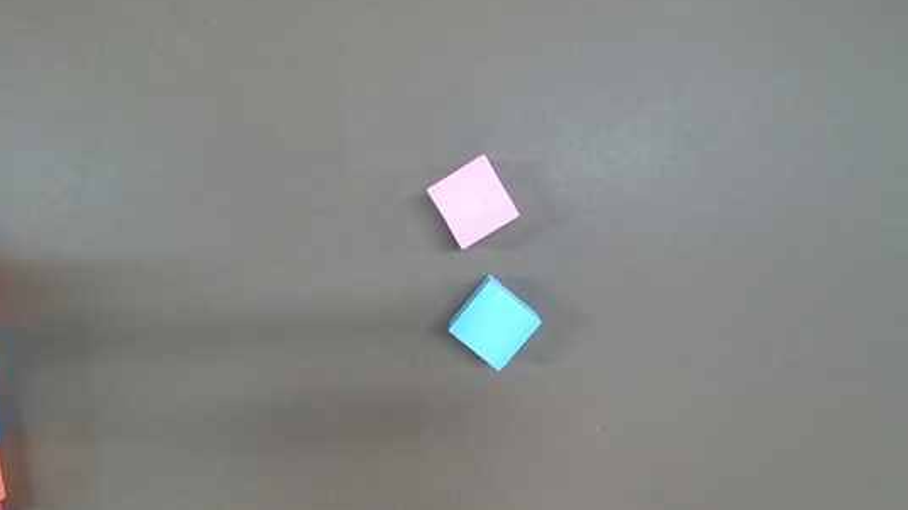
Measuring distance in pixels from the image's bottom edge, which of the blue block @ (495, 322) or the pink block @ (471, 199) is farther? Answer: the pink block
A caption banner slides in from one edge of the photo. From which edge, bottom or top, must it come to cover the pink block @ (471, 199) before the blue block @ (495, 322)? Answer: top
